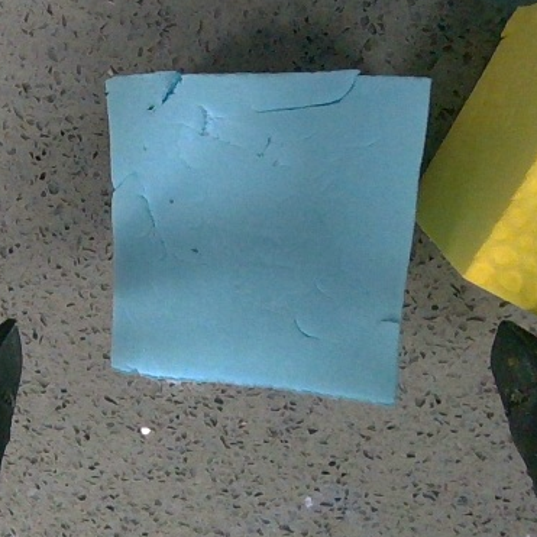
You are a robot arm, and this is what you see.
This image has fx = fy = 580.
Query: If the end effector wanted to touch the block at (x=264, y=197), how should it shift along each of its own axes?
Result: Right: 0.1 inches, then up: 0.8 inches, then forward: 0.4 inches
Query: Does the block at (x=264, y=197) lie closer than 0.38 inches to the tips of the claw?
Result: No
